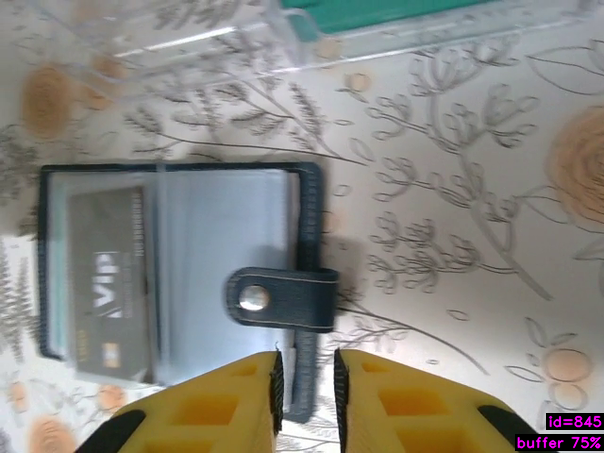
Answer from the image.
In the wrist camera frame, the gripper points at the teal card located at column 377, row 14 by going up.
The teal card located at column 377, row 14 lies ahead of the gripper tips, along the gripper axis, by 0.082 metres.
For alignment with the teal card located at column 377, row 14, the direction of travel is right.
